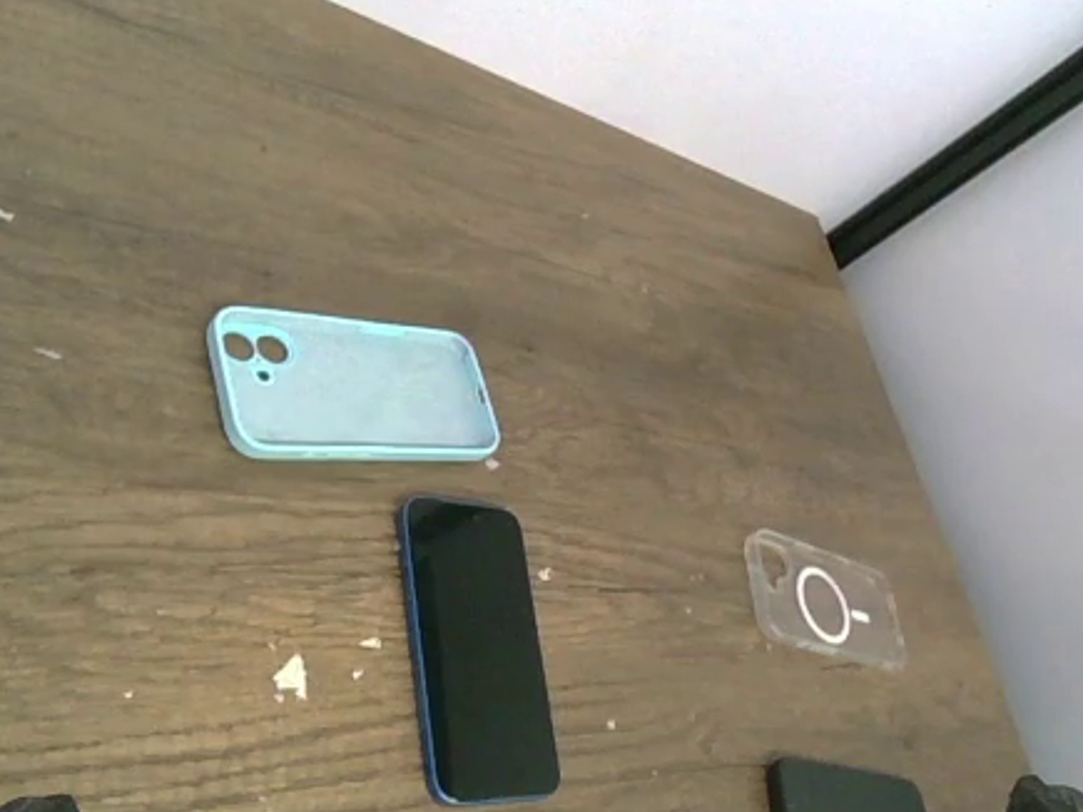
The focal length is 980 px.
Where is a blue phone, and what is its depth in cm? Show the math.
Pixel: (464, 559)
Edges: (454, 502), (497, 800)
Span in the image = sqrt((497 - 454)^2 + (800 - 502)^2) = 301 px
Actual span ≈ 14.6 cm
Distance from the camera = focal length * actual span / span in the image = 980 * 14.6 / 301 = 47.5 cm
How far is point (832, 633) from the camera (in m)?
0.666
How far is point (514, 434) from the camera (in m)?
0.555
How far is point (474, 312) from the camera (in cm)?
58.1
